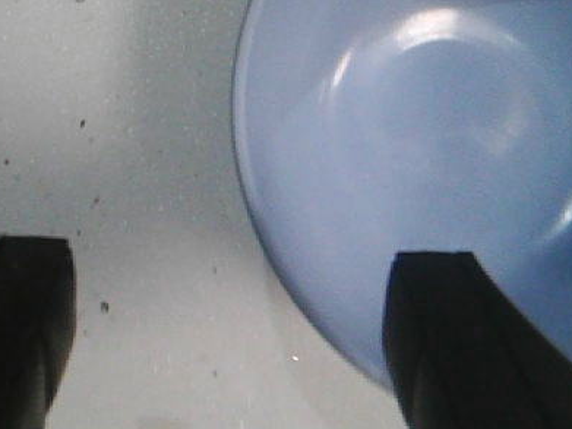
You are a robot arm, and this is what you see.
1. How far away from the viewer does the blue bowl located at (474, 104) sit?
22 centimetres
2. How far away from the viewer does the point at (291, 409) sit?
21 centimetres
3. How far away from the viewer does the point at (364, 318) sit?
18 centimetres
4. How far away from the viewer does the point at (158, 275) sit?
21 centimetres
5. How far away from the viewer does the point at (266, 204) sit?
16 centimetres
